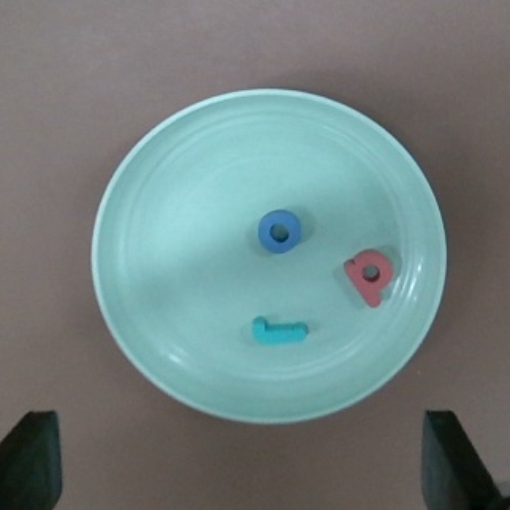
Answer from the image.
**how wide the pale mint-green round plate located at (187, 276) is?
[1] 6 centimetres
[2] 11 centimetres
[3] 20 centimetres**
3

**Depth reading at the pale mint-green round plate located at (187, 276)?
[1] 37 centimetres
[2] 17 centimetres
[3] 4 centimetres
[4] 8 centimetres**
1

